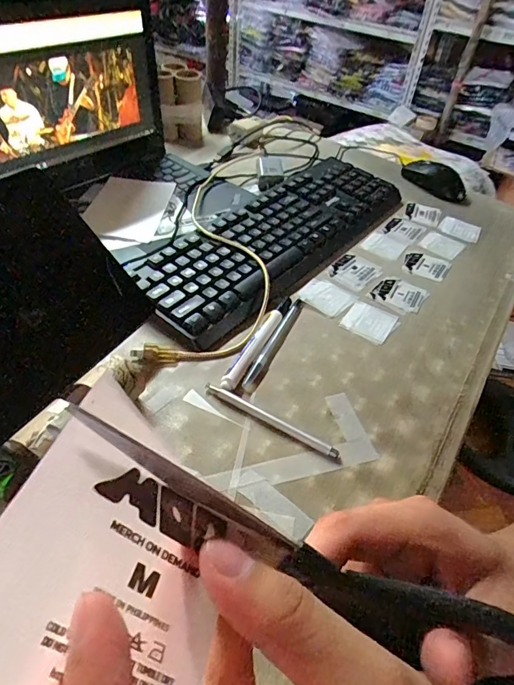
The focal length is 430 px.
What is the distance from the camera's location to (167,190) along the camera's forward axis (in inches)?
24.97

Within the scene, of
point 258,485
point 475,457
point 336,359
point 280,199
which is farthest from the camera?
point 475,457

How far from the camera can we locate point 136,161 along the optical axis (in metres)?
0.687

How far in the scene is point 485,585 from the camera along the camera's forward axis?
16.5cm

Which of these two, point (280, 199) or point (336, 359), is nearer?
point (336, 359)

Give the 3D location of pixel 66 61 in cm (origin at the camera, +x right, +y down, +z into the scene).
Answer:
(-24.0, -35.4, 54.2)

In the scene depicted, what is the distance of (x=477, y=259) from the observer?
59.4cm

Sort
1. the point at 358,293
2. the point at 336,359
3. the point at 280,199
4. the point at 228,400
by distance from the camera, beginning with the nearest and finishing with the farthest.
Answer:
the point at 228,400, the point at 336,359, the point at 358,293, the point at 280,199

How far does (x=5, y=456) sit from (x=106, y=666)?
273 mm

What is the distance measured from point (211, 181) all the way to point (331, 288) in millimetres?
293

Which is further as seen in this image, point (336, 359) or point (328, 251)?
point (328, 251)

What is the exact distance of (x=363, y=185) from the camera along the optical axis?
2.137 ft

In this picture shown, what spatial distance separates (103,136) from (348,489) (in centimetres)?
59.3

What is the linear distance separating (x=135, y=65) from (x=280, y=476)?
0.607 m

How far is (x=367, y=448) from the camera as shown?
0.363m

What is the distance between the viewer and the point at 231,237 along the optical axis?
1.732ft

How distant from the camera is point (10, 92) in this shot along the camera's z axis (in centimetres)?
51.0

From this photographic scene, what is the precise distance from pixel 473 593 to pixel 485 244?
586 mm

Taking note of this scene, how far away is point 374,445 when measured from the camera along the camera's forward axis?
0.366 meters

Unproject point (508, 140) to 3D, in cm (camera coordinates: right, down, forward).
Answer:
(120.4, -96.9, 206.5)

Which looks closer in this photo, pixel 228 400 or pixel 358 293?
pixel 228 400

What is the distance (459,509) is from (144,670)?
1234 millimetres

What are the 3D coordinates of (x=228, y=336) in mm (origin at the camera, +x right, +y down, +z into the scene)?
(-29, -6, 440)
